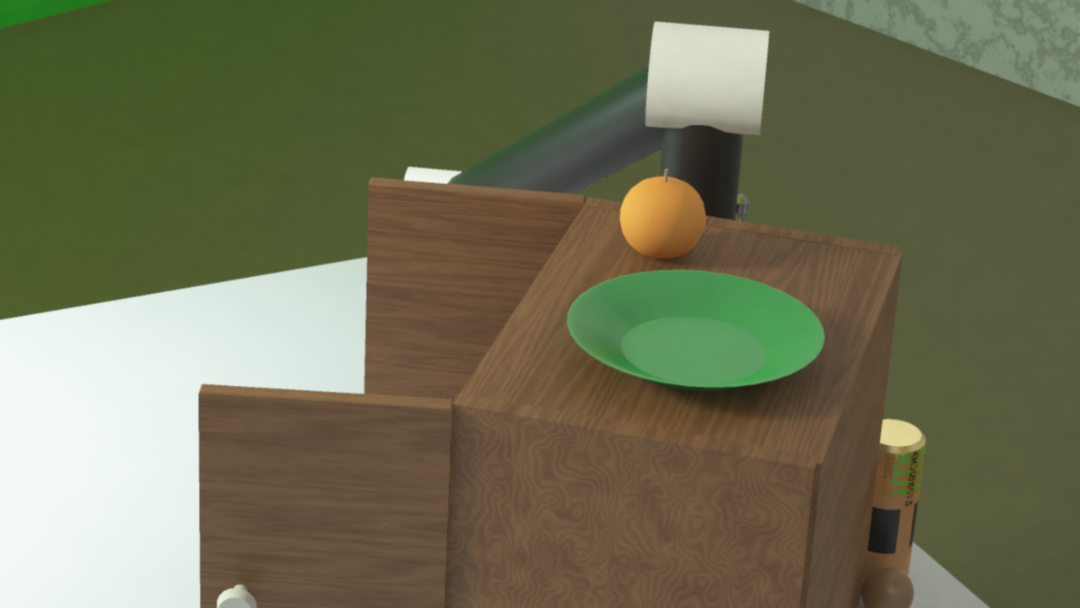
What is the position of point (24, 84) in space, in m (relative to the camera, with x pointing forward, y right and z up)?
(5.045, -0.957, 0.406)

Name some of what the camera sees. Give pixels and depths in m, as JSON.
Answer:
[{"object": "ball", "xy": [888, 589], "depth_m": 2.201}]

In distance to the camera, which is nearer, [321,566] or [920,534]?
[321,566]

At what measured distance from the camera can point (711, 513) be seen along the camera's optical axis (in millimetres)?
1841

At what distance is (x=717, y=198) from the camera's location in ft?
7.29

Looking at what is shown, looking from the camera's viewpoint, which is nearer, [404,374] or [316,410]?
[316,410]

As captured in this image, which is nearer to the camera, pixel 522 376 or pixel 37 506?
pixel 522 376

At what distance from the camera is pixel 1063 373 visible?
420.5cm

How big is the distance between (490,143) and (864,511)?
280.3 centimetres

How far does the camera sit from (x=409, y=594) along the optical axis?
1923mm

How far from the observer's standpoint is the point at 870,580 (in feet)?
7.25

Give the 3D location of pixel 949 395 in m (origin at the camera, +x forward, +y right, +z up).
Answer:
(4.122, 0.621, -0.139)

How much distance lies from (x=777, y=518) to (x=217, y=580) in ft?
1.32

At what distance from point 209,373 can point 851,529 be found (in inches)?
28.62

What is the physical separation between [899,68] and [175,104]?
1.42 metres

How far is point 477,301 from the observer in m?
2.22

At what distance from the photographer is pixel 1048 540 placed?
12.320ft

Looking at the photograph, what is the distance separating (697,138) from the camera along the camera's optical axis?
2.19 m
